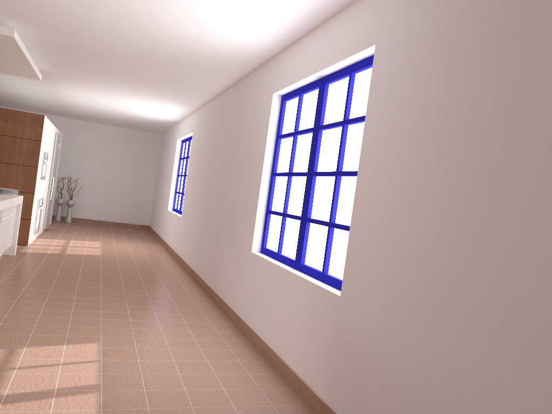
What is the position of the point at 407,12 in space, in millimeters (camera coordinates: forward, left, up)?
(2423, -668, 988)

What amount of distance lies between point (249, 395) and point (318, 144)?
1764 millimetres

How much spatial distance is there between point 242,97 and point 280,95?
3.44 feet

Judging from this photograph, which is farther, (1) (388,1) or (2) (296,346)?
(2) (296,346)

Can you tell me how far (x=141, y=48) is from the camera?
4.71 metres

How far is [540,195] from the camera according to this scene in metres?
1.56

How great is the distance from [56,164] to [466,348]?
924 centimetres

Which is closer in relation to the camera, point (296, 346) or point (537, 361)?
point (537, 361)

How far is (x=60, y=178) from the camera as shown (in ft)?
38.3

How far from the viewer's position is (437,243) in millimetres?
2000

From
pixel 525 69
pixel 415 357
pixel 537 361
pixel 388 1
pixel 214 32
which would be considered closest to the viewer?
pixel 537 361

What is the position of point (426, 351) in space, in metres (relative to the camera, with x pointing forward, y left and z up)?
(1.98, -0.62, -0.60)

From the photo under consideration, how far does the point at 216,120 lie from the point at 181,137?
2.96 metres

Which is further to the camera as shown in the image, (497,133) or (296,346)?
(296,346)

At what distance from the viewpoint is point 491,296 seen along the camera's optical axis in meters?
1.70

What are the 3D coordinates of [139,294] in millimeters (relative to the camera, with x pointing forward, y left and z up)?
(5115, 1462, -937)

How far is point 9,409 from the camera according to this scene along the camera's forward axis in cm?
234

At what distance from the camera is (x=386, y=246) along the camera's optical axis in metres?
2.34

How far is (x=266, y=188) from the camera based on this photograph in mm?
4308

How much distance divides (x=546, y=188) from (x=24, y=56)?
5.31 metres

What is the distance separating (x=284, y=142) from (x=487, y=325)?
291 cm

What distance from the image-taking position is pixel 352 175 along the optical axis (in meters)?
2.92

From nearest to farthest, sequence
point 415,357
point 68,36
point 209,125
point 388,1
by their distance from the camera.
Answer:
point 415,357
point 388,1
point 68,36
point 209,125
